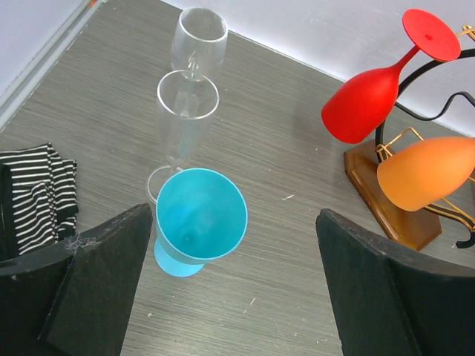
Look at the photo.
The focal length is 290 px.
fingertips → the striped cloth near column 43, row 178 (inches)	13.2
